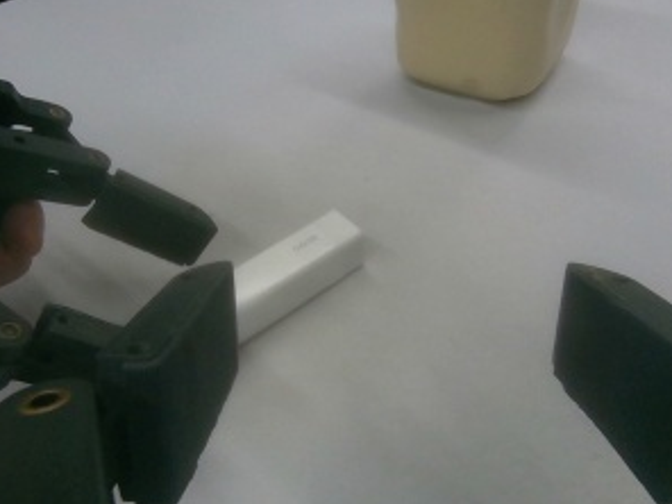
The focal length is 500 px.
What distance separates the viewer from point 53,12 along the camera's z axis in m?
0.41

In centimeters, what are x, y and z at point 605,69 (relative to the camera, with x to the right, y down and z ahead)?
(15.7, -10.7, 28.4)

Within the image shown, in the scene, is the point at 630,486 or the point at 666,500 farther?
the point at 630,486

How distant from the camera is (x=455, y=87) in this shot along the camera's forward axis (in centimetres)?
27.4

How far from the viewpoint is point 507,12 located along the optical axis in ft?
0.75

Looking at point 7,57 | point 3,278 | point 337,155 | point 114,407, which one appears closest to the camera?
point 114,407

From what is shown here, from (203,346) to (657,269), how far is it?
184mm

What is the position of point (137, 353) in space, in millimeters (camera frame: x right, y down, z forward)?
(-26, 13, 65)

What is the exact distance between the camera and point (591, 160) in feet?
0.77

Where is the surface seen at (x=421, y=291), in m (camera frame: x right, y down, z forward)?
(0.034, 0.016, 0.193)

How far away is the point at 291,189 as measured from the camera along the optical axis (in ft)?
0.79

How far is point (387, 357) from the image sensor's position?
176 millimetres

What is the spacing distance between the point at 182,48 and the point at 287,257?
240mm

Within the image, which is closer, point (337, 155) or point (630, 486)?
point (630, 486)

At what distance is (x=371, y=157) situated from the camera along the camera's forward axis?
0.25m

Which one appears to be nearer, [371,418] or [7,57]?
[371,418]

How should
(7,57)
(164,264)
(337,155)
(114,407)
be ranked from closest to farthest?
(114,407) < (164,264) < (337,155) < (7,57)

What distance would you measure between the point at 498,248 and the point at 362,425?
9.3cm

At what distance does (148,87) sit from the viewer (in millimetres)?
320

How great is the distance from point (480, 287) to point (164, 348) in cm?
14.9

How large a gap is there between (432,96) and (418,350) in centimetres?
16.6

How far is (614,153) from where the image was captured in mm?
235

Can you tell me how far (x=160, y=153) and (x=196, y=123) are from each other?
3.0cm
